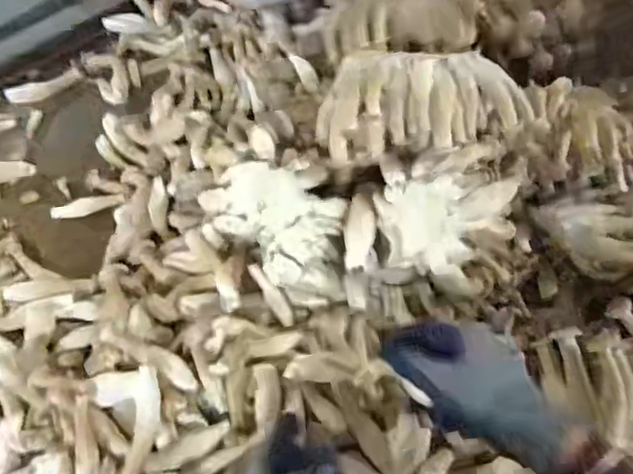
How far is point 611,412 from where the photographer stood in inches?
18.79

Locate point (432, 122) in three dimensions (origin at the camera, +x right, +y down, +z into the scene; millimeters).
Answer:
(98, -96, 506)

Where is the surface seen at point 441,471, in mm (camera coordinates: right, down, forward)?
(106, 200, 513)

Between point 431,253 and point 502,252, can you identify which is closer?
point 431,253

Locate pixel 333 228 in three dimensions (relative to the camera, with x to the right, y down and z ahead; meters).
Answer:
(0.015, -0.007, 0.540)

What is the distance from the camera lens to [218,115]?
0.693 m

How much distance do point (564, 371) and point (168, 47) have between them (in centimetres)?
55.2

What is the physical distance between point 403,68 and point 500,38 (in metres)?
0.183

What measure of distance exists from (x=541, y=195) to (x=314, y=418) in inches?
12.83

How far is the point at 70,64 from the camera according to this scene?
732 millimetres

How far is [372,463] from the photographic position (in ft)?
1.664

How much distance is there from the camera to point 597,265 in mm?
568

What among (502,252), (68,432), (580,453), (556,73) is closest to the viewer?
(580,453)

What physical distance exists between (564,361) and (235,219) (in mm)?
310

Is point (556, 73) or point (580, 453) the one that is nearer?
point (580, 453)

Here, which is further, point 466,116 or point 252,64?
point 252,64

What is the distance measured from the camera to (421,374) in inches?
16.68

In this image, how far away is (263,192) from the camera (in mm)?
532

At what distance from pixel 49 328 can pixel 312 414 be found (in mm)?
267

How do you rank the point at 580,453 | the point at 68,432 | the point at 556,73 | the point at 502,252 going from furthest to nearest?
the point at 556,73 → the point at 502,252 → the point at 68,432 → the point at 580,453

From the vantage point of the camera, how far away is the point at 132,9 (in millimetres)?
757

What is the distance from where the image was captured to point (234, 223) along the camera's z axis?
1.756 feet

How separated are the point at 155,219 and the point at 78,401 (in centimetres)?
20.3
